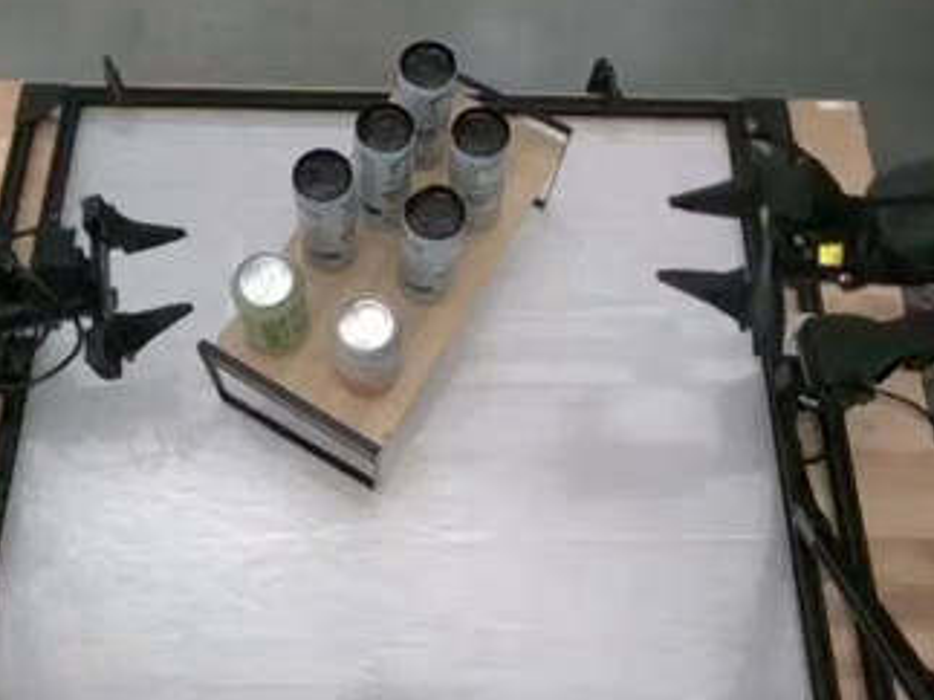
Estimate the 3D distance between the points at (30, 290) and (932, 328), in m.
0.857
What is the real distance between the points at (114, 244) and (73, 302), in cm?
9.1
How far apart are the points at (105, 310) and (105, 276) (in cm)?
3.8
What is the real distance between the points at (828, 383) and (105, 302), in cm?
71.4
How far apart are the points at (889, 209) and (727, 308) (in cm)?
15.7
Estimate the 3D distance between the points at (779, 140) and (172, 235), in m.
0.562
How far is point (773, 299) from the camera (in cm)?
67.8
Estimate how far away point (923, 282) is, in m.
0.671
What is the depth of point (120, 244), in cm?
92.8
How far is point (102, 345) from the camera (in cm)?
82.9
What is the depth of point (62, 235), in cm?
83.3
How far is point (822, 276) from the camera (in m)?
0.702
